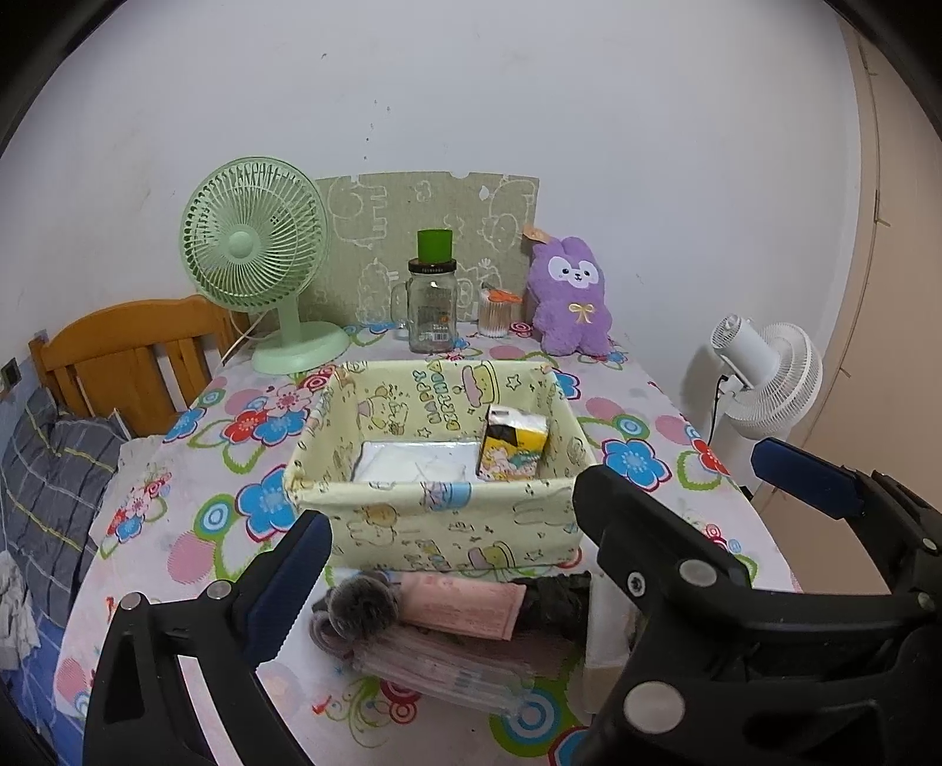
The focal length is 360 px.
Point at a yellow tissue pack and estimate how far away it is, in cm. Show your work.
Position in the image: (514, 451)
Edge pixels: (483, 440), (542, 451)
Span in pixels = √((542 - 483)² + (451 - 440)²) = 60 px
True span ≈ 4.8 cm
Distance = focal length · true span / span in pixels = 360 · 4.8 / 60 = 28.8 cm
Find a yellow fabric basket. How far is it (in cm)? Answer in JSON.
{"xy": [448, 525], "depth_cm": 21.8}
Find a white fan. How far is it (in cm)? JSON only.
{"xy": [766, 377], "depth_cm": 58.7}
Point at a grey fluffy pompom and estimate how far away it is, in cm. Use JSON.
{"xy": [360, 604], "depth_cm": 17.9}
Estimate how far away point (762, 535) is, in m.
0.272
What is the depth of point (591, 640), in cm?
18.2
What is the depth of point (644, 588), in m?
0.060
